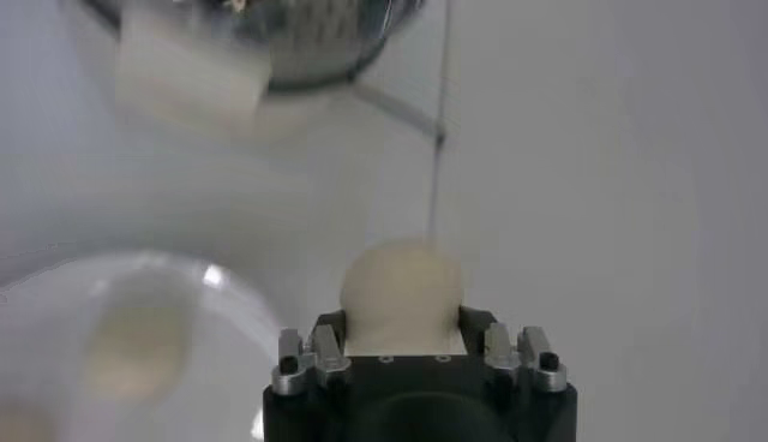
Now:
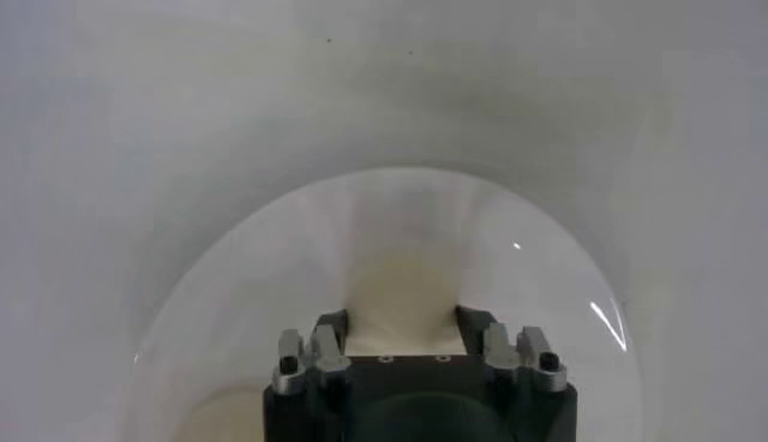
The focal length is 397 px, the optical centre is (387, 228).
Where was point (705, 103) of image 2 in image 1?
[365, 228]
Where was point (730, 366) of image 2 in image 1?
hidden
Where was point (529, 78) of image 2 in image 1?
[252, 204]
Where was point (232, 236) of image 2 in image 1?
[4, 288]
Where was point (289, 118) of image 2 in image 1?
[73, 213]
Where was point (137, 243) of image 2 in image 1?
out of view
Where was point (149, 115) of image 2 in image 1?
out of view
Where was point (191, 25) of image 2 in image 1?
[2, 145]
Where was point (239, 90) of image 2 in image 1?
[34, 191]
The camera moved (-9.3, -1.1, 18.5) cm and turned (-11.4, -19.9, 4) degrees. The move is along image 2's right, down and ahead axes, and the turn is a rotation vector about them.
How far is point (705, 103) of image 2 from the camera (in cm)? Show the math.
Same point in image 1: (365, 228)
Lens distortion: small
Without the rotation = (365, 228) rotated by (11.4, 19.9, -4) degrees = (505, 142)
Disparity in x = 505 − 705 = -200 px
Pixels from centre = 505 − 387 = 118 px
Depth = (focal length × move right − pixels from centre × move ahead) ÷ disparity = (397 × (-9.3) − 118 × 18.5) ÷ (-200) = (-3692.1 − 2183) ÷ (-200) = -5875.1 ÷ (-200) = 29.4 cm
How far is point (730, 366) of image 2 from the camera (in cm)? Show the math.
Same point in image 1: hidden, so can't triangulate
Depth ≈ 29.9 cm
